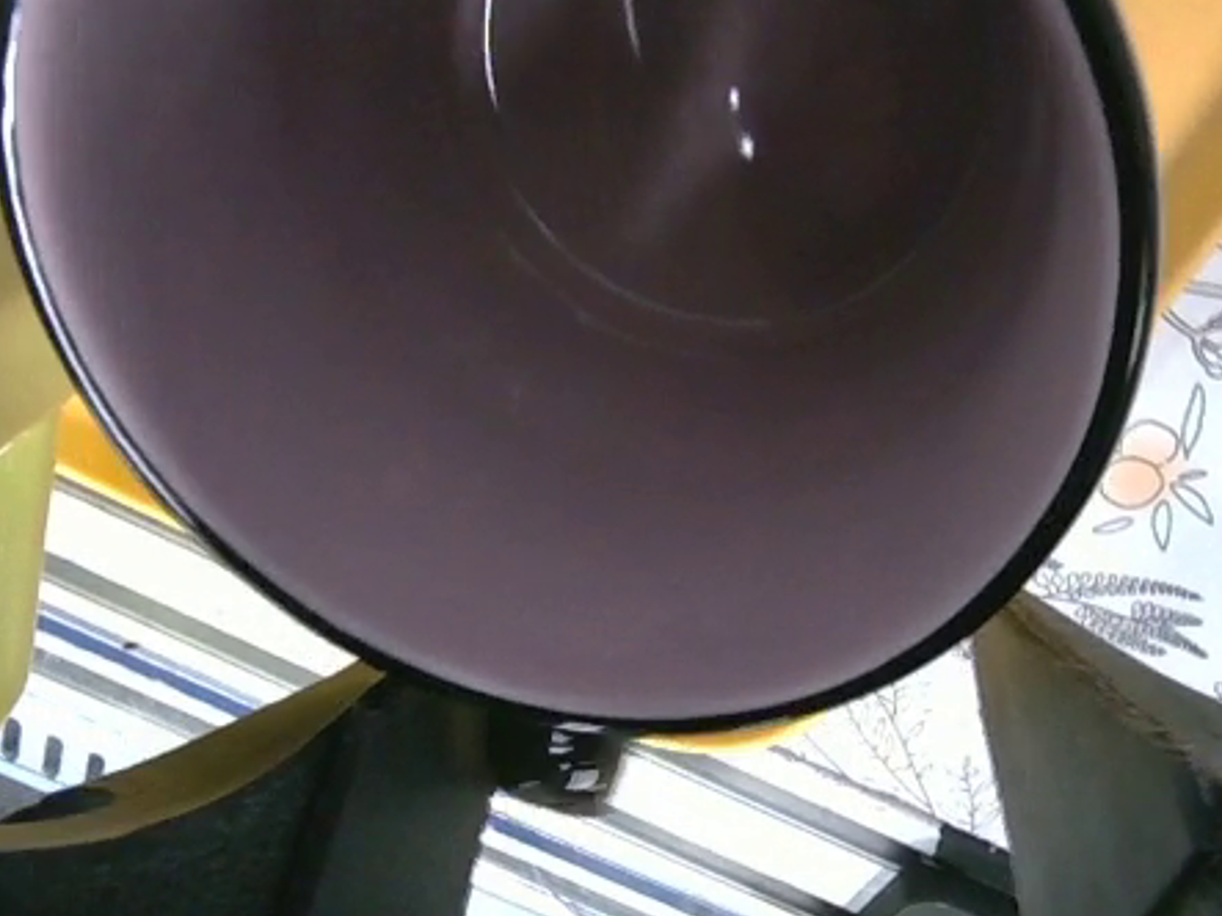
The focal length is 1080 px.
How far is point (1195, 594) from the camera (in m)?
0.194
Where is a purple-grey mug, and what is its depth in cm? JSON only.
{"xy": [583, 224], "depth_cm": 13.9}
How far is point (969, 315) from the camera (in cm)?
10.9
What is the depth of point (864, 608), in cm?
8.7
